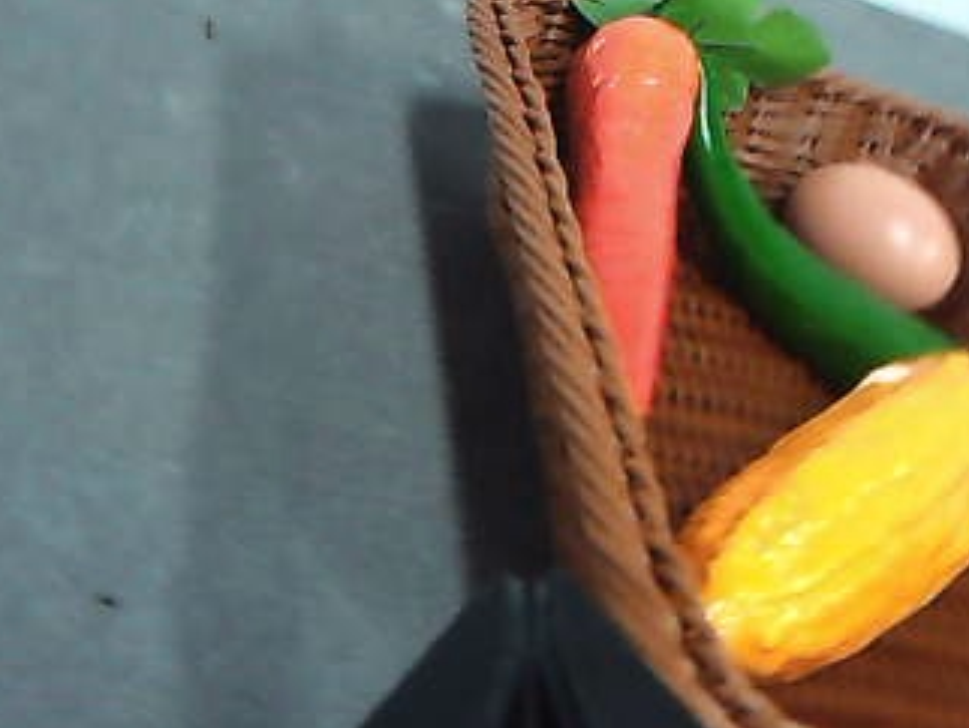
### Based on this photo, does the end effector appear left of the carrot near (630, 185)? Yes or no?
Yes.

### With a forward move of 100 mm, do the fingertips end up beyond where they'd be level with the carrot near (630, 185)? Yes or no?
No.

